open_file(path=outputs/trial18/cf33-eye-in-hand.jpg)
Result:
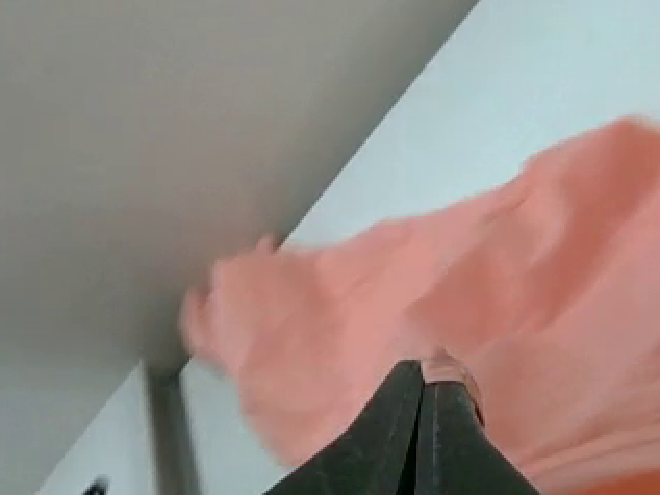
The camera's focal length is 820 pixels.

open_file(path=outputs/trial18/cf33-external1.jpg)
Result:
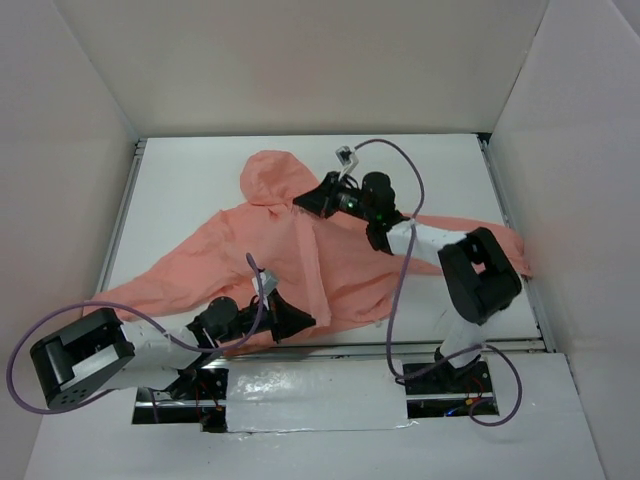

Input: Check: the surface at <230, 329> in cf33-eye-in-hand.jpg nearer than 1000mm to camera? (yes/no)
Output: yes
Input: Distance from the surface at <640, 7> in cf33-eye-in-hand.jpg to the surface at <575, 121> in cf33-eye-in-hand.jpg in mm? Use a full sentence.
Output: Measured in 3D, the distance from the surface at <575, 121> in cf33-eye-in-hand.jpg to the surface at <640, 7> in cf33-eye-in-hand.jpg is 86mm.
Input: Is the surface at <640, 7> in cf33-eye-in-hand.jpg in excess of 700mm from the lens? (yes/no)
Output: no
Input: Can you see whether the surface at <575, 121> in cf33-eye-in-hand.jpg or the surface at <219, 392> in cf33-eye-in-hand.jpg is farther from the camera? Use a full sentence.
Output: Of the surface at <575, 121> in cf33-eye-in-hand.jpg and the surface at <219, 392> in cf33-eye-in-hand.jpg, the camera is farther from the surface at <219, 392> in cf33-eye-in-hand.jpg.
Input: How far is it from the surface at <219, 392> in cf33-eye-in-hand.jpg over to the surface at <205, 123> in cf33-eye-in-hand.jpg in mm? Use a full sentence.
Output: The surface at <219, 392> in cf33-eye-in-hand.jpg and the surface at <205, 123> in cf33-eye-in-hand.jpg are 215mm apart.
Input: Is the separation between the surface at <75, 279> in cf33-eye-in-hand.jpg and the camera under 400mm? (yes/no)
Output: no
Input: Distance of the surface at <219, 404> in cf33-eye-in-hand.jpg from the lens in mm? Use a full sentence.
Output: The surface at <219, 404> in cf33-eye-in-hand.jpg has a depth from the camera of 645mm.
